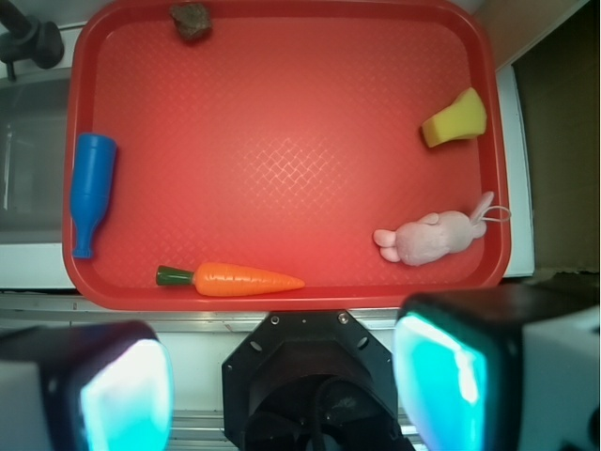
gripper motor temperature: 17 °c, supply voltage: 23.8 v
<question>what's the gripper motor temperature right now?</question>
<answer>17 °c</answer>
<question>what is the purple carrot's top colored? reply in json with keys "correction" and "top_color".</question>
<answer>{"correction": "the carrot is orange, not purple", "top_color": "dark green"}</answer>
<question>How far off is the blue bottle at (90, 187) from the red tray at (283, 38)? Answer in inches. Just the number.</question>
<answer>9</answer>
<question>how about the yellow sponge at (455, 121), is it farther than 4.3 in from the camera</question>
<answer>yes</answer>
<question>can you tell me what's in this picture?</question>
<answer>a tray seen from above with a handful of small items spread around its edges, and parts of a robot gripper at the bottom of the view.</answer>
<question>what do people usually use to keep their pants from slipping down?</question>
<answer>a belt</answer>
